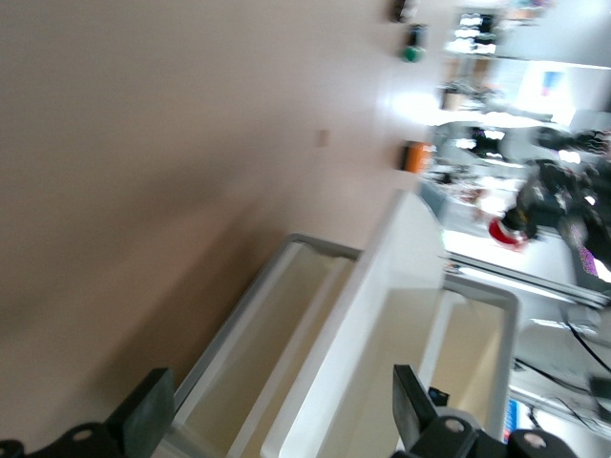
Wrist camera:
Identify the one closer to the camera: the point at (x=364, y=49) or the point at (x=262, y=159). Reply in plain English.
The point at (x=262, y=159), by the look of it.

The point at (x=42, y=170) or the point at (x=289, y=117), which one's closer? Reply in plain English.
The point at (x=42, y=170), it seems.

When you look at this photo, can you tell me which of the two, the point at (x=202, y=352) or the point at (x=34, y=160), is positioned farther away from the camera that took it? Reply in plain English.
I think the point at (x=202, y=352).

